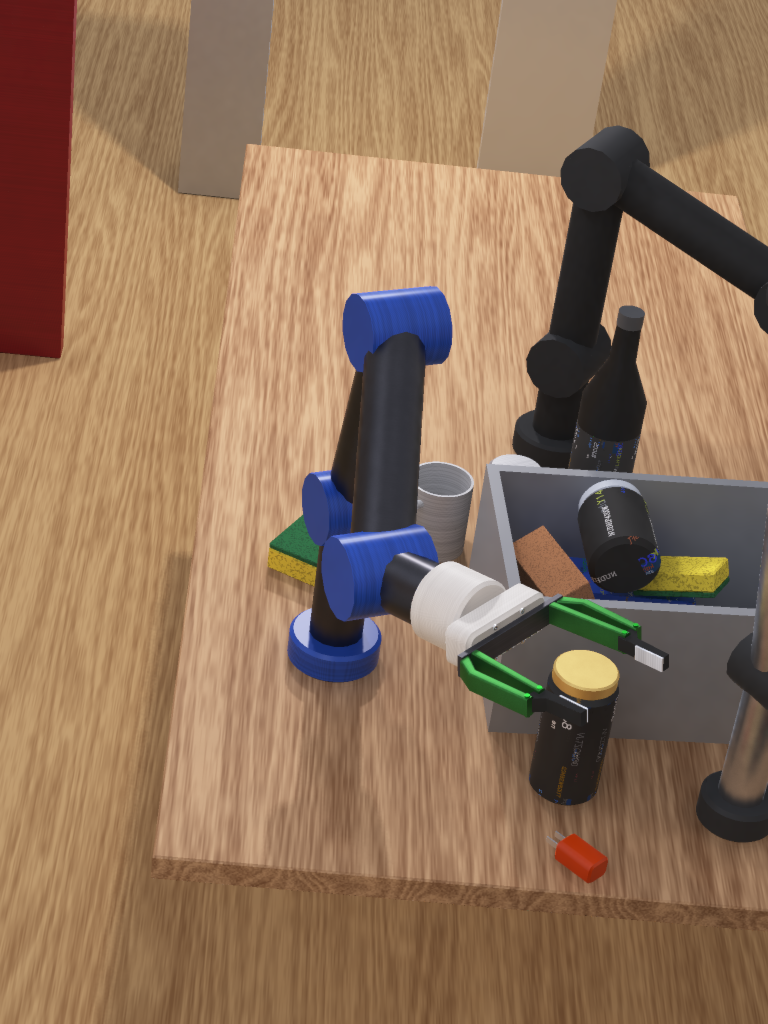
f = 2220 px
what is distance of the charger seen at (579, 857) to the camera
Report lengths in cm.
216 centimeters
Checking: how far is point (748, 947) from my camera right now, in cm?
301 centimeters
which of point (256, 203) and point (700, 663) does the camera see from farther away
Point (256, 203)
